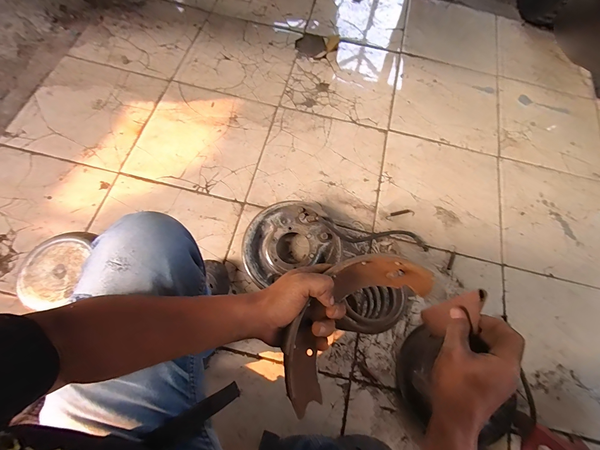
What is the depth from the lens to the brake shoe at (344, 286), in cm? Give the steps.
Edge pixels: (430, 271), (294, 411)
Real size across the line of sight ≈ 22.7 cm
Apparent size = √((430 − 294)² + (411 − 271)²) = 195 px
Focal length ≈ 280 px
Distance = focal length × real size ÷ apparent size = 280 × 22.7 ÷ 195 = 32.6 cm
